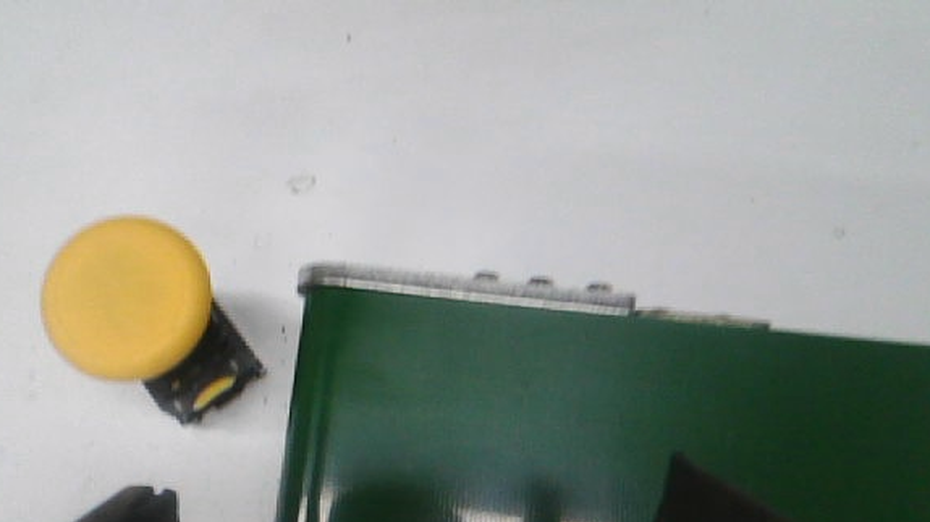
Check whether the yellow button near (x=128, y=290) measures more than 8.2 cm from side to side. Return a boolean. False
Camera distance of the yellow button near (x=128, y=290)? 18.3 cm
